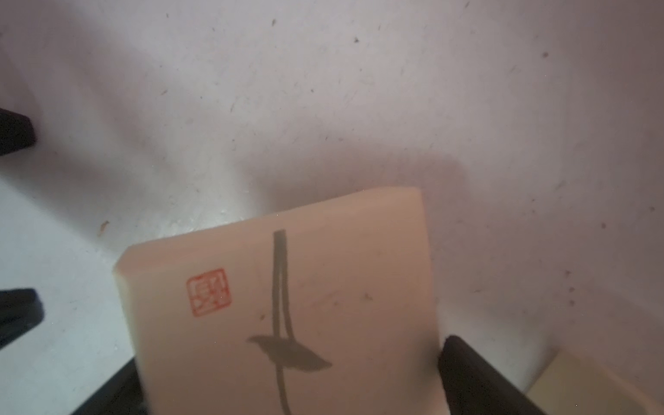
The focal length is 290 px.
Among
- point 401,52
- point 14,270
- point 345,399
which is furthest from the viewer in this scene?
point 14,270

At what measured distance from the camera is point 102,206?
0.135 m

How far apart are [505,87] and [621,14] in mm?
46

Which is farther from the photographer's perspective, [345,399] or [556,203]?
[556,203]

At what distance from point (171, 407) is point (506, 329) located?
130 mm

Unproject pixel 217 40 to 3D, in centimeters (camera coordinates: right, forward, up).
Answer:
(-5.1, 12.0, 6.9)

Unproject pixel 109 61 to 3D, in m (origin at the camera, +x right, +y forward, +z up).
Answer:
(-0.106, 0.124, 0.065)

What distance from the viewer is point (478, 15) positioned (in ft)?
0.380

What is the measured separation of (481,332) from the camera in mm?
136

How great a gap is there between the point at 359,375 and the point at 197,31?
0.462 ft

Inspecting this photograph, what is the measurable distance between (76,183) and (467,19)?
192 millimetres

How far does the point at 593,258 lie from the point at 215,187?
0.161 metres

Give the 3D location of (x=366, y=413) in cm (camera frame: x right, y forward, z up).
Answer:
(1.0, 9.2, -5.7)

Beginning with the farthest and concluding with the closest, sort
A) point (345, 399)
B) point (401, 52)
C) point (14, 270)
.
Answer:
point (14, 270) > point (401, 52) > point (345, 399)

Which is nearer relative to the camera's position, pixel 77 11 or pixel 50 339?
pixel 77 11

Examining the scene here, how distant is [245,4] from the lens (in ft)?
0.386

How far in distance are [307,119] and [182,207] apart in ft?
0.231

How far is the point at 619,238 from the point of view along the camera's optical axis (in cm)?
12.6

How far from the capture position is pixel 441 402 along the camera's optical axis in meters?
0.100

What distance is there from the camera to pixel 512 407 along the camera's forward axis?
0.249 ft

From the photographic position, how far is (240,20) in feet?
0.390

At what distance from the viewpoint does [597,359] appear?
13.4cm

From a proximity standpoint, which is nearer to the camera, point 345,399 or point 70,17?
point 345,399
